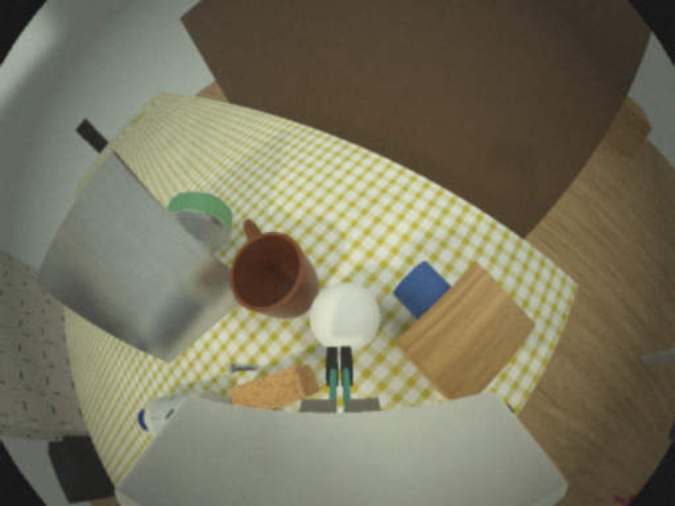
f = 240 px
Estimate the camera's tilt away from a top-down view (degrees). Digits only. 27
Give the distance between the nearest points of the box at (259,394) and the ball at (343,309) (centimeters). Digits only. 2.7
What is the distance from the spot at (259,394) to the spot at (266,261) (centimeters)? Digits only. 12.8
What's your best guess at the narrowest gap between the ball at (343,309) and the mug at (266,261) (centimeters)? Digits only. 0.8
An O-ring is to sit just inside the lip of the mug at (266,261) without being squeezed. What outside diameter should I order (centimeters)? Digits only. 6.3
